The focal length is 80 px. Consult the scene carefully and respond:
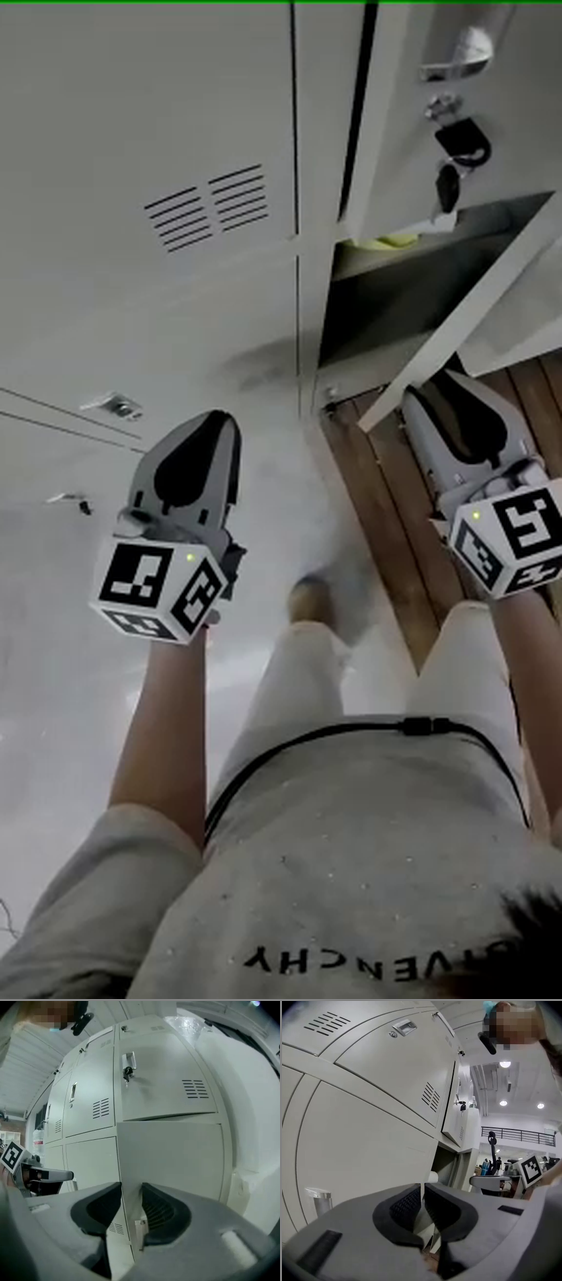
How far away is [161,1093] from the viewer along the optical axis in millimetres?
196

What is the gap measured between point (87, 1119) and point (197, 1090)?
14.13 inches

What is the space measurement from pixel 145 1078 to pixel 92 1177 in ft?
1.17

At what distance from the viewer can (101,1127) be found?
243 mm

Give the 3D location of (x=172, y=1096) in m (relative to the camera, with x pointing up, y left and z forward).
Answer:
(0.112, -0.083, 0.193)

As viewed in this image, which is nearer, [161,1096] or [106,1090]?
[161,1096]

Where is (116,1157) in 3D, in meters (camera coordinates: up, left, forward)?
(-0.048, 0.068, 0.228)

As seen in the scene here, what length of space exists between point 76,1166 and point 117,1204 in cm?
28.1

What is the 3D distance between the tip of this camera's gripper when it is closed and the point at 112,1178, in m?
0.15

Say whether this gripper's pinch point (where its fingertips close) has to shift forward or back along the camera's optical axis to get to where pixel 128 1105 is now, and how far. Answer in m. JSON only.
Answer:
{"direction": "forward", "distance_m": 0.102}

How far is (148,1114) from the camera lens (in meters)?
0.20

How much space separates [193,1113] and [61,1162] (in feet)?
1.79

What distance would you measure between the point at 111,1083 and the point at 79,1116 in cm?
17.7

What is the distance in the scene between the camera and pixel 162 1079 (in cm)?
19.7

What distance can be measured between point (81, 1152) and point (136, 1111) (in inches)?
9.66

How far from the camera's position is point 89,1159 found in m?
0.25

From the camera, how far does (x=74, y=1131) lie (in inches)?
10.71

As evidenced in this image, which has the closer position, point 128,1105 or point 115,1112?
point 128,1105

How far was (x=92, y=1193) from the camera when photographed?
6.6 centimetres

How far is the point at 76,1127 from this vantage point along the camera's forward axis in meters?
0.27

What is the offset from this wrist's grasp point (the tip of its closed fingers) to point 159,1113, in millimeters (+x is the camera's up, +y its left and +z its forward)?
(120, -65, 90)

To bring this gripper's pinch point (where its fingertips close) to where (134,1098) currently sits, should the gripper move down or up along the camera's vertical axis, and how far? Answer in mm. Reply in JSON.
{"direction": "up", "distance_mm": 166}

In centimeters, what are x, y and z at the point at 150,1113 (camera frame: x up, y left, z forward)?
(6.8, -2.7, 19.8)

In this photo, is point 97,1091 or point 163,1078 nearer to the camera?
point 163,1078

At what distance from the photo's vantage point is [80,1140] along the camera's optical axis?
26.2 centimetres
